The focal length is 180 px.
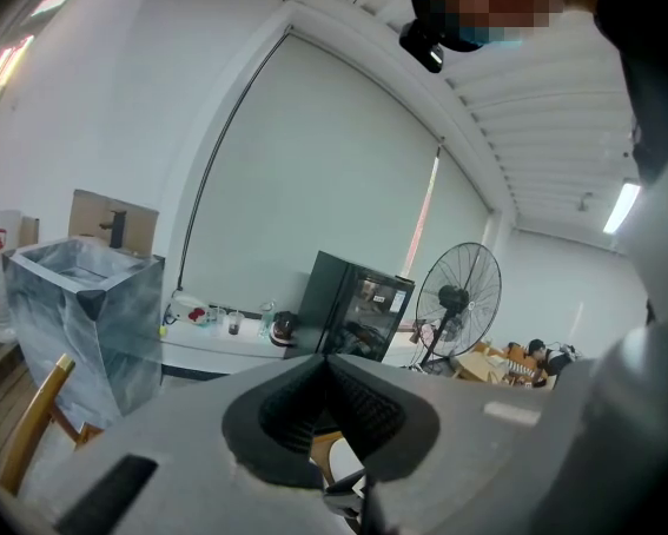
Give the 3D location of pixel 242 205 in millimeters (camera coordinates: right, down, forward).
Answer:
(-558, -381, 974)

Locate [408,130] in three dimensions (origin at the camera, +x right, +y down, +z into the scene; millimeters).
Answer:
(707, -1282, 1364)

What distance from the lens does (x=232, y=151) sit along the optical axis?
86.4 centimetres

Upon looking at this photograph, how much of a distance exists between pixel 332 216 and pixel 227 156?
0.79 meters

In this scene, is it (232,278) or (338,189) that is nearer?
(232,278)

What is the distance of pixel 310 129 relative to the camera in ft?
3.35

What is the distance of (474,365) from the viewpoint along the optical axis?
150.8 cm

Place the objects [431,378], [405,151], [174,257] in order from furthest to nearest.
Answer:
[405,151] → [174,257] → [431,378]

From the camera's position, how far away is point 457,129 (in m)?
1.39

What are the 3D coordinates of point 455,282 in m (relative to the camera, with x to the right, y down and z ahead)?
(0.847, 0.102, 1.114)

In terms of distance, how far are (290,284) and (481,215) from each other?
9.967 feet

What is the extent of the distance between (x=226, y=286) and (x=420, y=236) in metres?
1.77

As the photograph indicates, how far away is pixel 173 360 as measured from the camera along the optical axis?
0.79m

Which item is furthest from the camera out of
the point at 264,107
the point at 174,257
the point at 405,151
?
the point at 405,151

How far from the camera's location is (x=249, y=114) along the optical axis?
0.84m

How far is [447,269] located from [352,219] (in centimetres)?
76.6

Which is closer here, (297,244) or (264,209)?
(264,209)

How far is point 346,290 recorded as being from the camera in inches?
27.05

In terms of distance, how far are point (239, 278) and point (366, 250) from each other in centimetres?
99.1

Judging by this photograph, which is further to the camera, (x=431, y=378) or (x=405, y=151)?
(x=405, y=151)

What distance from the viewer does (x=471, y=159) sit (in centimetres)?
170.4

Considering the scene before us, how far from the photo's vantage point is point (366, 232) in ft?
4.63

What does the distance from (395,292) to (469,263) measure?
70.2cm
